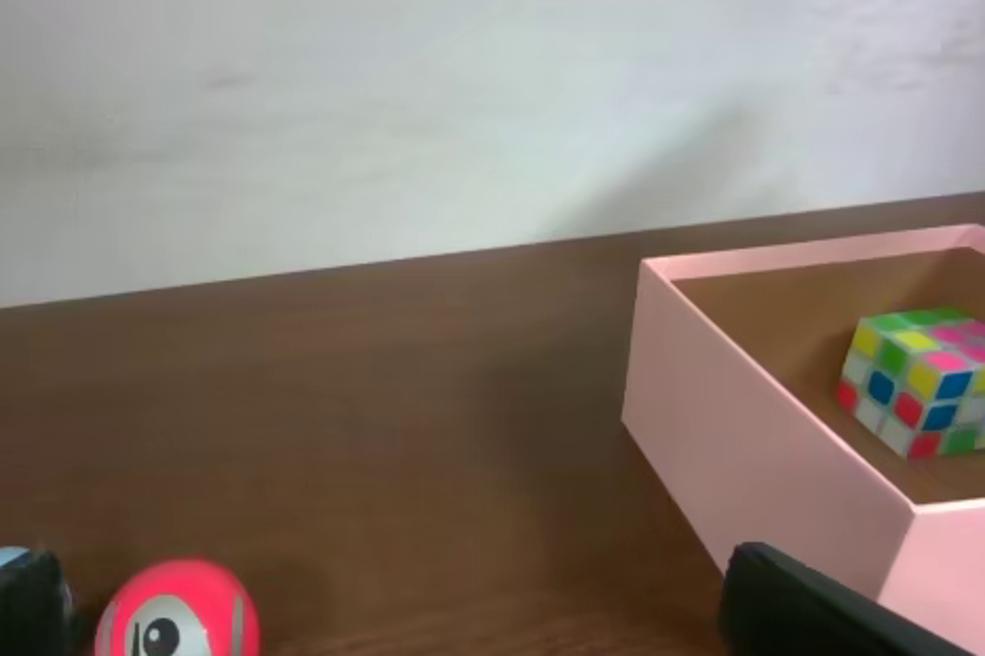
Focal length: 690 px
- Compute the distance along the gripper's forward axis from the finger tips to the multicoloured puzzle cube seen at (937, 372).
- About 20.9 centimeters
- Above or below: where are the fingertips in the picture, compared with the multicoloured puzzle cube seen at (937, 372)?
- Below
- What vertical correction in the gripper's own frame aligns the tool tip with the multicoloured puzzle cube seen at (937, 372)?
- 8.1 centimeters down
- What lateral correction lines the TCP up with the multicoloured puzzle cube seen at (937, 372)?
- 25.0 centimeters to the right
